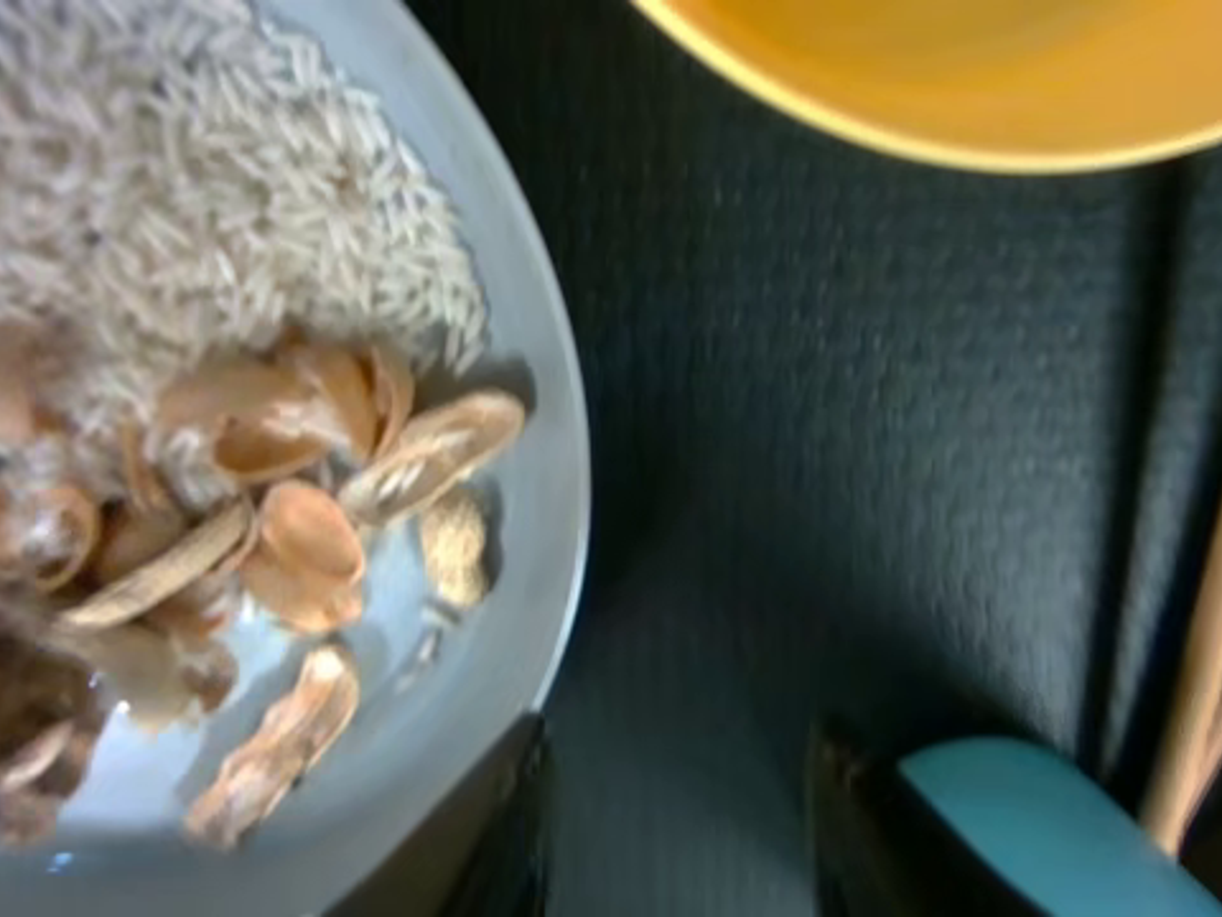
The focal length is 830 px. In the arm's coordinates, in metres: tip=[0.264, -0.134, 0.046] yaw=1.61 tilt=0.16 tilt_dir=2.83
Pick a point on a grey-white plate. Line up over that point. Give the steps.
Grey-white plate: at (118, 867)
Going straight down, the gripper lands at: (668, 561)
Gap right in the image ≈ -0.100 m
Gap up in the image ≈ -0.056 m
Image right, in the arm's axes = (cos(yaw), sin(yaw)) = (cos(1.61), sin(1.61)) = (-0.039, 0.999)
Image up, in the arm's axes = (-sin(yaw), cos(yaw)) = (-0.999, -0.039)
Move = gap right * image right + gap up * image up = -0.100 * (-0.039, 0.999) + (-0.056) * (-0.999, -0.039) = (0.060, -0.098) m
Target = tip + move = (0.264, -0.134) + (0.060, -0.098) = (0.324, -0.232) m
Length of the move = sqrt(0.060^2 + (-0.098)^2) = 0.115 m
Already lined up (within 0.02 m)? 0.115 >= 0.02, so no
